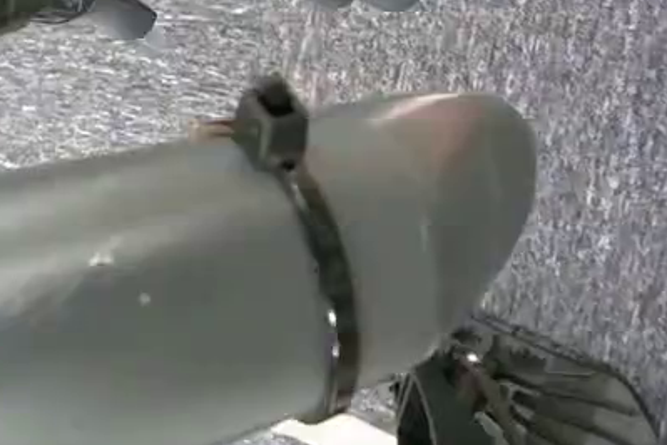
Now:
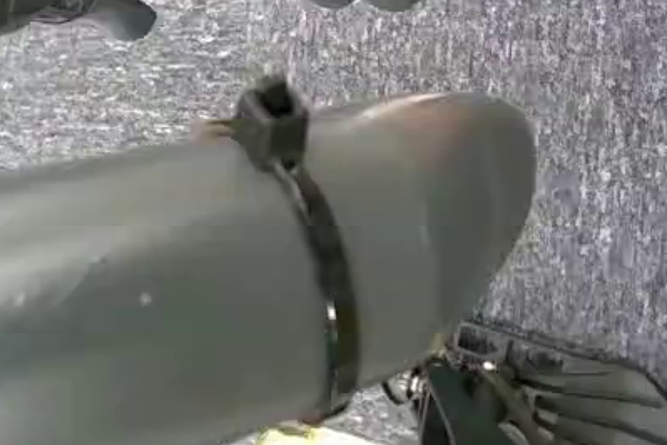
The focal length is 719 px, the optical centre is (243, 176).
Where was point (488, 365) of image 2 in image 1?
[473, 357]
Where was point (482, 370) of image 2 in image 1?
[466, 361]
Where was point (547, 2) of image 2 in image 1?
[579, 0]
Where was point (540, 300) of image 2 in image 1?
[531, 297]
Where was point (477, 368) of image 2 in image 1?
[461, 359]
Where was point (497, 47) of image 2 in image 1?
[521, 39]
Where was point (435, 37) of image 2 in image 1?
[459, 21]
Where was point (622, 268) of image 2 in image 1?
[617, 276]
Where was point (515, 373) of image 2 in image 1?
[498, 368]
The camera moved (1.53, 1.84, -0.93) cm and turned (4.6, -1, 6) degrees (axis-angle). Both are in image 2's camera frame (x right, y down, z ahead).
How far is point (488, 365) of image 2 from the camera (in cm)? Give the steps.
Same point in image 1: (473, 357)
Lens distortion: small
With the camera's turn undone = (473, 357) rotated by (-4.6, 1, -6) degrees = (514, 394)
Shift in y = 394 - 365 = 29 px
Pixels from centre = 394 - 176 = 218 px
Depth = (focal length × move down - pixels from centre × move ahead) / shift = (719 × 1.84 - 218 × (-0.93)) / 29 = (1322.96 - (-202.74)) / 29 = 1525.7 / 29 = 52.6 cm
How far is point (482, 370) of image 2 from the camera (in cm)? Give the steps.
Same point in image 1: (466, 361)
Lens distortion: small
With the camera's turn undone = (466, 361) rotated by (-4.6, 1, -6) degrees = (507, 399)
Shift in y = 399 - 370 = 29 px
Pixels from centre = 399 - 176 = 223 px
Depth = (focal length × move down - pixels from centre × move ahead) / shift = (719 × 1.84 - 223 × (-0.93)) / 29 = (1322.96 - (-207.39)) / 29 = 1530.35 / 29 = 52.8 cm
